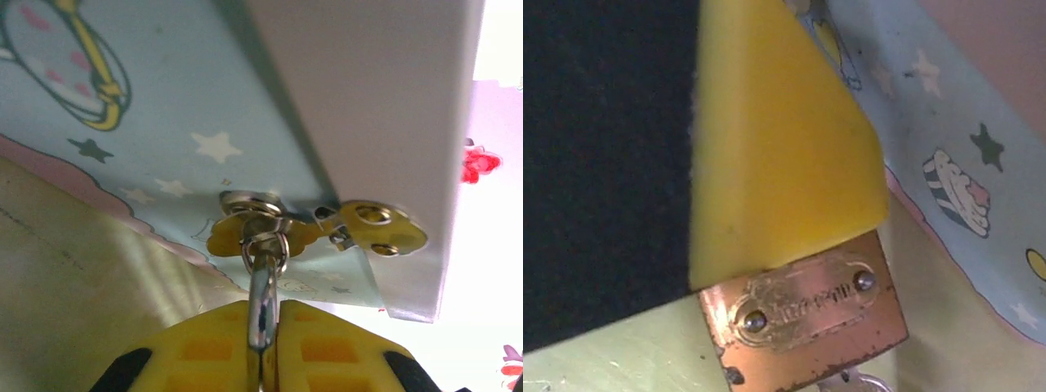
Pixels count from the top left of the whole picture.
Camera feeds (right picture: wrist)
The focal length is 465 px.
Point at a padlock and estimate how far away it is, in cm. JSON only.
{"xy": [805, 319], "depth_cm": 7.0}
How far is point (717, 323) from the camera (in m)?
0.067
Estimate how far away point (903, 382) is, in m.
0.099
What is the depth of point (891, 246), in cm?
10.7
